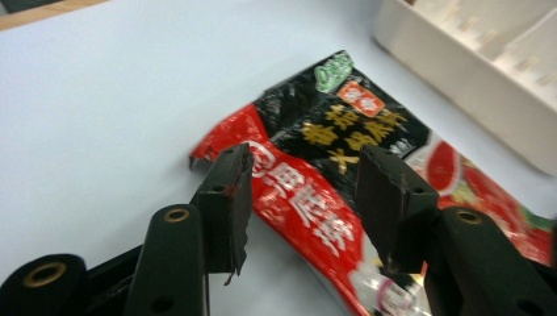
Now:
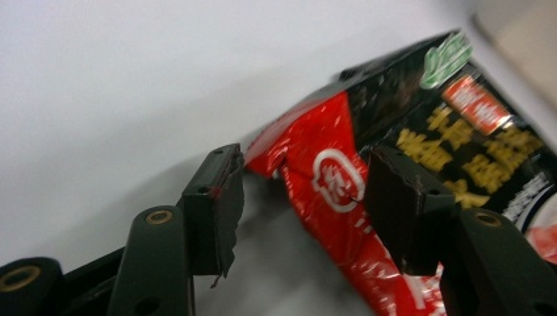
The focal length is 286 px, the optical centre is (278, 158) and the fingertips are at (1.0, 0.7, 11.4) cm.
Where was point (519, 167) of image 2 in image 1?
[387, 137]
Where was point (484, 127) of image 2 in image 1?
[368, 113]
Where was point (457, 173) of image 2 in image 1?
[342, 144]
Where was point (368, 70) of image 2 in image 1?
[275, 86]
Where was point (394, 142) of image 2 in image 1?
[299, 132]
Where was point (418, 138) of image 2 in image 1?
[314, 126]
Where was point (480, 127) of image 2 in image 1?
[365, 113]
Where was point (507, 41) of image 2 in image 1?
[396, 50]
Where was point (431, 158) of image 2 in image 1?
[325, 138]
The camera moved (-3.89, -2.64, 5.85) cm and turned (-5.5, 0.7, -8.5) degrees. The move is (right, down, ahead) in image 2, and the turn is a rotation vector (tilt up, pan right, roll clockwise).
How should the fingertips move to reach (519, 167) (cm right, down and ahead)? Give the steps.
In image 1: (387, 137)
Lens distortion: small
With the camera's turn undone = (387, 137) rotated by (5.5, -0.7, 8.5) degrees = (388, 126)
Shift in x = 388 - 519 = -131 px
Pixels from centre = 388 - 278 = 110 px
Depth = (focal length × move right - pixels from centre × move ahead) / shift = (286 × (-3.89) - 110 × 5.85) / (-131) = (-1112.54 - 643.5) / (-131) = -1756.04 / (-131) = 13.4 cm
Right of the camera = (x - centre x) × depth / focal length = (519 - 278) × 13.4 / 286 = 11.3 cm
Down from the camera = (y - centre y) × depth / focal length = (167 - 158) × 13.4 / 286 = 0.4 cm
Offset = (right, down, depth) - fingertips = (11.3, 0.4, 13.4) - (1.0, 0.7, 11.4) = (10.3, -0.3, 2.0) cm
Is that point where the fingertips would close? no
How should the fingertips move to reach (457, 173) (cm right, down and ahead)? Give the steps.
In image 1: (342, 144)
Lens distortion: small
With the camera's turn undone = (342, 144) rotated by (5.5, -0.7, 8.5) degrees = (342, 126)
Shift in x = 342 - 457 = -115 px
Pixels from centre = 342 - 278 = 64 px
Depth = (focal length × move right - pixels from centre × move ahead) / shift = (286 × (-3.89) - 64 × 5.85) / (-115) = (-1112.54 - 374.4) / (-115) = -1486.94 / (-115) = 12.9 cm
Right of the camera = (x - centre x) × depth / focal length = (457 - 278) × 12.9 / 286 = 8.1 cm
Down from the camera = (y - centre y) × depth / focal length = (173 - 158) × 12.9 / 286 = 0.7 cm
Offset = (right, down, depth) - fingertips = (8.1, 0.7, 12.9) - (1.0, 0.7, 11.4) = (7.1, 0.0, 1.5) cm
Is that point where the fingertips would close? no
